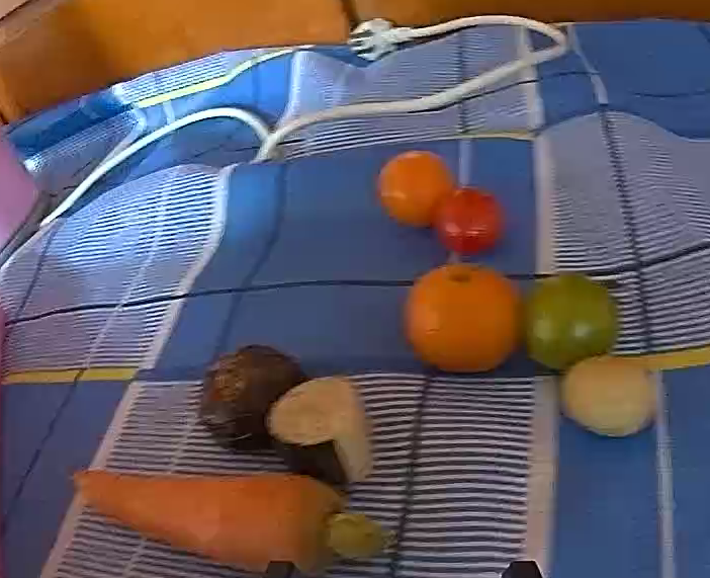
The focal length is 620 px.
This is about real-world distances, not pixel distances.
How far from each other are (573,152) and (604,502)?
182 mm

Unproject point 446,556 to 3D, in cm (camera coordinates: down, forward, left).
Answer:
(7.5, 16.3, -2.6)

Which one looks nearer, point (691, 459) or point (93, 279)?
point (691, 459)

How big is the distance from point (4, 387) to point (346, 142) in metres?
0.230

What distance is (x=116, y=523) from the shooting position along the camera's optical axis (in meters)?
0.206

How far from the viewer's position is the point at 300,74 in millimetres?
438

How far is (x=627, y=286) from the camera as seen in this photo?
222 millimetres

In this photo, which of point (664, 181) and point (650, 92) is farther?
point (650, 92)

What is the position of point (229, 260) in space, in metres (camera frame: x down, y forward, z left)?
(-0.015, 0.310, 0.063)

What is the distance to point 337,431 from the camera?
0.182m

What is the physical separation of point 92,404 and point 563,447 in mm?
200

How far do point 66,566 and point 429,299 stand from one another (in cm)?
16.5

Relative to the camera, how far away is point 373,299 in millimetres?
257

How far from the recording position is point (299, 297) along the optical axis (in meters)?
0.272

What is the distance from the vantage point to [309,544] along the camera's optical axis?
158 mm

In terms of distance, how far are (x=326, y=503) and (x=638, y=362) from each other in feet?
0.379

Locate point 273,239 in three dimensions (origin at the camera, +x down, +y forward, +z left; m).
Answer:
(-0.025, 0.310, 0.041)

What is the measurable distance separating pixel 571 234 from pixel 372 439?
125 mm

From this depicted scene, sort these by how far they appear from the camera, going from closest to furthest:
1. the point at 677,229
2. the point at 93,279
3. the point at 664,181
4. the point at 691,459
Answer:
the point at 691,459 → the point at 677,229 → the point at 664,181 → the point at 93,279

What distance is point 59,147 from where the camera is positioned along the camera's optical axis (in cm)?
54.2

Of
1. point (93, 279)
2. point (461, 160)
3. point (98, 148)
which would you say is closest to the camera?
point (461, 160)

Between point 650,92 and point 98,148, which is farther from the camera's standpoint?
point 98,148

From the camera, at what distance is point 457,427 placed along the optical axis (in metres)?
0.197
